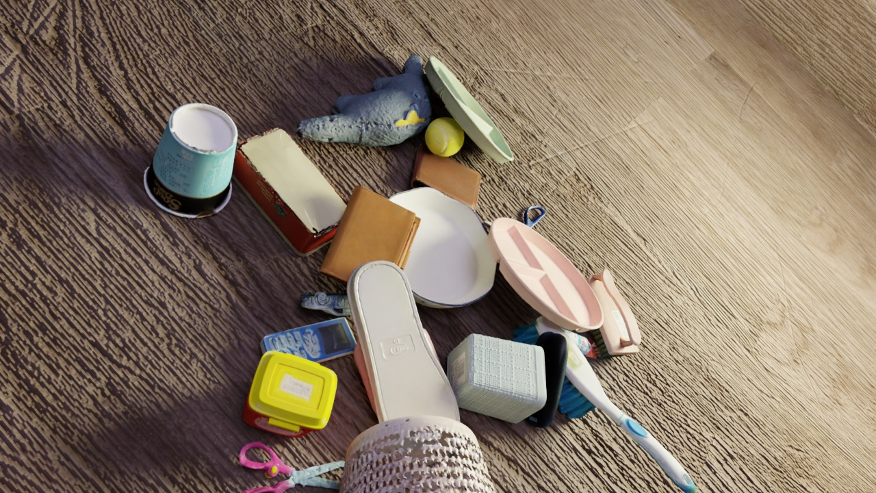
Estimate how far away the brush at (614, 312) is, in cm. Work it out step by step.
Edges: (592, 275), (628, 354)
Actual size across the view ≈ 14.4 cm
Size in the image = √((628 - 592)² + (354 - 275)²) = 87 px
Focal length ≈ 630 px
Distance from the camera = focal length × actual size / size in the image = 630 × 14.4 / 87 = 104.3 cm
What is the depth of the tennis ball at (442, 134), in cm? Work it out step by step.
Edges: (424, 137), (464, 137)
Actual size across the view ≈ 6.7 cm
Size in the image = 464 - 424 = 40 px
Distance from the camera = focal length × actual size / size in the image = 630 × 6.7 / 40 = 105.5 cm
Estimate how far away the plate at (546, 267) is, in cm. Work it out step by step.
Edges: (492, 222), (598, 328)
Actual size across the view ≈ 23.3 cm
Size in the image = √((598 - 492)² + (328 - 222)²) = 150 px
Distance from the camera = focal length × actual size / size in the image = 630 × 23.3 / 150 = 97.9 cm
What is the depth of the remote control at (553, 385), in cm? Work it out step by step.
Edges: (554, 332), (541, 427)
Actual size across the view ≈ 13.5 cm
Size in the image = √((554 - 541)² + (427 - 332)²) = 96 px
Distance from the camera = focal length × actual size / size in the image = 630 × 13.5 / 96 = 88.6 cm
